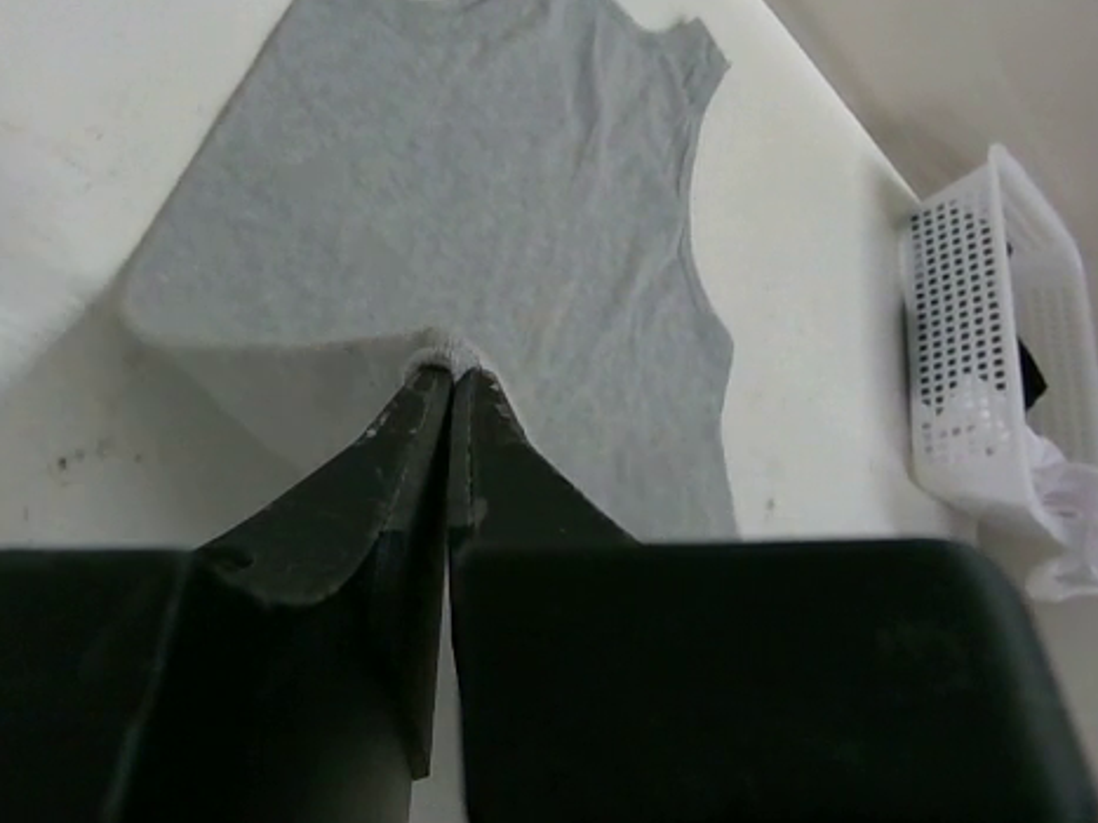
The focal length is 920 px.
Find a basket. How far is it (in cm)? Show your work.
Location: (993, 264)
Opposite edges: (976, 170), (1020, 527)
Apparent span = √((1020 − 976)² + (527 − 170)²) = 360 px
Real span ≈ 31.4 cm
Distance = focal length × real span ÷ apparent span = 920 × 31.4 ÷ 360 = 80.2 cm
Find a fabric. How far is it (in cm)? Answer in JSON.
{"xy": [443, 179], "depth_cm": 46.8}
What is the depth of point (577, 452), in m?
0.50
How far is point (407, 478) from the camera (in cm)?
9.7
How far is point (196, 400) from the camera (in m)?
0.35
